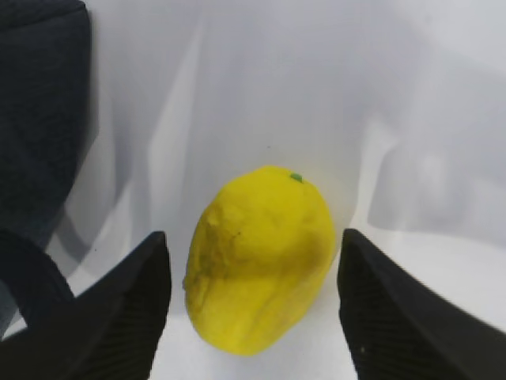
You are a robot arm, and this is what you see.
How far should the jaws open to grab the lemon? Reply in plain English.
A grasp on the lemon requires a jaw opening of about 4.9 centimetres.
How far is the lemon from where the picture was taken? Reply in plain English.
Relative to the camera, the lemon sits at a depth of 12.3 centimetres.
